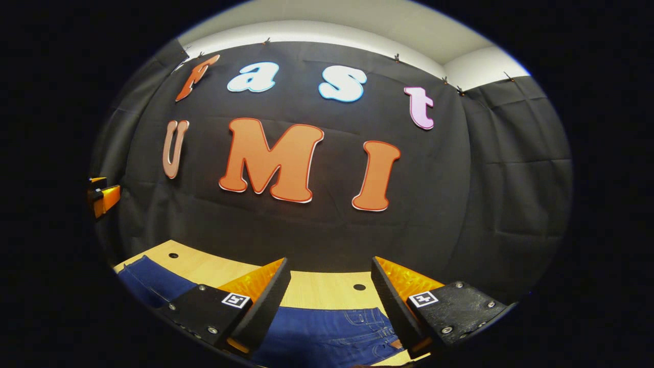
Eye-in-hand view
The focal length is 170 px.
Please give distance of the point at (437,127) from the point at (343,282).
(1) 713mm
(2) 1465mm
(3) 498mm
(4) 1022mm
(4) 1022mm
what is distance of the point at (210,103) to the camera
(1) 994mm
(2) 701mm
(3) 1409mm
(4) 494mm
(4) 494mm
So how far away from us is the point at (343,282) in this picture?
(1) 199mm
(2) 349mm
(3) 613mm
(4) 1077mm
(3) 613mm
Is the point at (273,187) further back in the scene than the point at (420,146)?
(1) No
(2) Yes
(1) No
